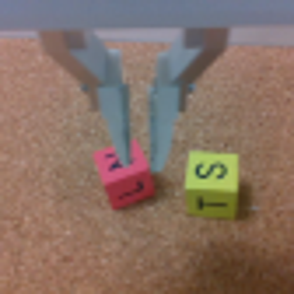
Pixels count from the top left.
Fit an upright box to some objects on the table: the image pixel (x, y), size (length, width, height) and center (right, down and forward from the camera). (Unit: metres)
- yellow letter cube: [211, 180]; [0.065, 0.035, 0.036]; [0.048, 0.017, 0.276] m
- red letter cube: [131, 183]; [0.036, 0.032, 0.037]; [-0.017, 0.022, 0.280] m

